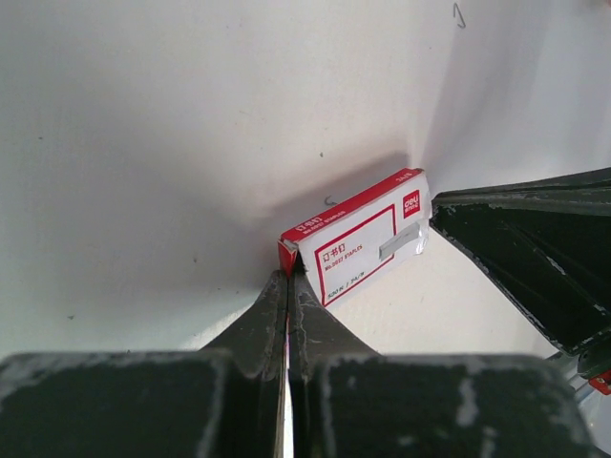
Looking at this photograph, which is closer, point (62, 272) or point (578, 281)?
point (62, 272)

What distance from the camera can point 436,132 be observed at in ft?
0.623

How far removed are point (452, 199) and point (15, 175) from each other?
0.509ft

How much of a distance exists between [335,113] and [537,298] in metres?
0.111

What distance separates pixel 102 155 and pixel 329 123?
7.8 cm

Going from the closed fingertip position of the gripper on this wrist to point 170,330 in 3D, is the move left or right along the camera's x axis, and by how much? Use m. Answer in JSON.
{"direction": "left", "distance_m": 0.036}

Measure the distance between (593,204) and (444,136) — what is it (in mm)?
71

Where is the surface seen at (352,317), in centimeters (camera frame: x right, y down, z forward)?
(2.1, 4.0, 18.7)

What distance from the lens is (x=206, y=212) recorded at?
0.126 metres

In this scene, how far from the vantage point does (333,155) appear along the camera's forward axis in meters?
0.154

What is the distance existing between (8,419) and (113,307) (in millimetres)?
92

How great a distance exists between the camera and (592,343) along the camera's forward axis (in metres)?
0.155

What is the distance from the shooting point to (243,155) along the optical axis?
0.130m

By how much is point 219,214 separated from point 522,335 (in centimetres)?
30.8

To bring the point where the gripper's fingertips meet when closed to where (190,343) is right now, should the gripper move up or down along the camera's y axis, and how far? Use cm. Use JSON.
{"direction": "down", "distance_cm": 1.9}

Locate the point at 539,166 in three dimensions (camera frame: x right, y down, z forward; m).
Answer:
(0.152, -0.041, 0.270)

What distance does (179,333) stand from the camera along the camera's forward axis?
0.432ft

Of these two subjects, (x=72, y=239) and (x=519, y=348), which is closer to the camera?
(x=72, y=239)

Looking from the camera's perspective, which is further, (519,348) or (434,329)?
(519,348)

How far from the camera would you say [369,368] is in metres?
0.033

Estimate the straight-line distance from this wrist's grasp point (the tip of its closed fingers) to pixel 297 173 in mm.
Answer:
39

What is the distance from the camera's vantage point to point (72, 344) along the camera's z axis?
111 millimetres

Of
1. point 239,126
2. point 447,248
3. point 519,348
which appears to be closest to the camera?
point 239,126

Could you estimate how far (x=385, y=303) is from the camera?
7.92 inches

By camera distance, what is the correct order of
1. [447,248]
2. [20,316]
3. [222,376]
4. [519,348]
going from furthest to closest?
[519,348]
[447,248]
[20,316]
[222,376]

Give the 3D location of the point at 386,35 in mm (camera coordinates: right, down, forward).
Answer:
(30, -72, 154)

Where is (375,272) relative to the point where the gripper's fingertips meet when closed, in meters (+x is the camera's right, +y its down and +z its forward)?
(0.034, -0.001, 0.016)
